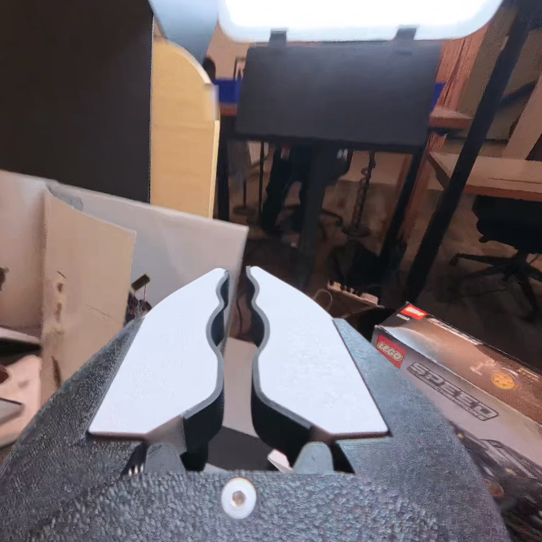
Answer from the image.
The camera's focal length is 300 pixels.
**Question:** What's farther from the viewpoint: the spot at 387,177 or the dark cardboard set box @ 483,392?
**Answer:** The spot at 387,177 is further.

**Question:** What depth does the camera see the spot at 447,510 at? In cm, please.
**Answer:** Approximately 5.3 cm.

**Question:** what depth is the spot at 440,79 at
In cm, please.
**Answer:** Estimated at 199.4 cm.

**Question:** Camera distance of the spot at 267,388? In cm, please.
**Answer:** Roughly 7.2 cm.

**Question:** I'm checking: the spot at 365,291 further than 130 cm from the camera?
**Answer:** yes

